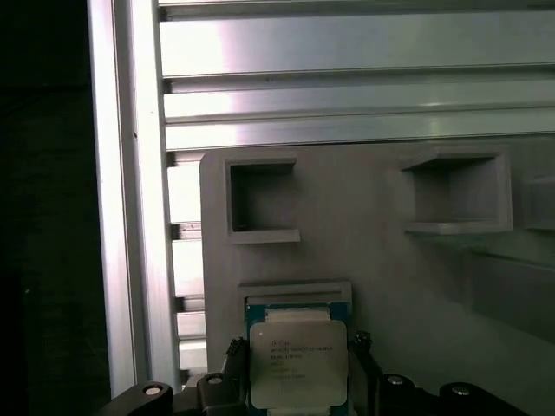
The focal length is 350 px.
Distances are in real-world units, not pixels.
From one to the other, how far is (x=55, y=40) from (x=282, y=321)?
1156 millimetres

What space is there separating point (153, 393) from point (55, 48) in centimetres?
116.4

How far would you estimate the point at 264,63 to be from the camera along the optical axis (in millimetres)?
188

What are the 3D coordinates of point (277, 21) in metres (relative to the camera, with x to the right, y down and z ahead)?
(0.001, -0.106, 0.189)

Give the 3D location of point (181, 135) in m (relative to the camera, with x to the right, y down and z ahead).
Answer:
(-0.052, -0.042, 0.188)

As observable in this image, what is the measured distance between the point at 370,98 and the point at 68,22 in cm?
110.8

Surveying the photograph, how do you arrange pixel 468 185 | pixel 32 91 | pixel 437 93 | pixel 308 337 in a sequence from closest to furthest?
pixel 308 337
pixel 468 185
pixel 437 93
pixel 32 91

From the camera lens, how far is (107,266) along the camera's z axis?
18.5 centimetres

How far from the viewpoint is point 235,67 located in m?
0.188

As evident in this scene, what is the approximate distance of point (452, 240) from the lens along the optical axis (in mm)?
187

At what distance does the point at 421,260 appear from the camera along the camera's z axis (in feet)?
0.612

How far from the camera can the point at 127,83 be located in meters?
0.186

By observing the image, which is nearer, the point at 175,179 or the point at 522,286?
the point at 522,286

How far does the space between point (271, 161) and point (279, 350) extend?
3.19 inches

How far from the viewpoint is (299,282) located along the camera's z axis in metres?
0.184

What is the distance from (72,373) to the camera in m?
0.974

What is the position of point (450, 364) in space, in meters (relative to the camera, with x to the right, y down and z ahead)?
(0.096, 0.084, 0.188)

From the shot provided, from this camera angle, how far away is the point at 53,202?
0.971 metres

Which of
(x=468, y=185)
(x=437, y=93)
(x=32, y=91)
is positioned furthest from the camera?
(x=32, y=91)

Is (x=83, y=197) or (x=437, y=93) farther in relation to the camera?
(x=83, y=197)

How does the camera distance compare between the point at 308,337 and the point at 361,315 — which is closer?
the point at 308,337

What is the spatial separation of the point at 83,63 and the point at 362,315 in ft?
3.582

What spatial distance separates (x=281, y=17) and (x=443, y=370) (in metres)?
0.215
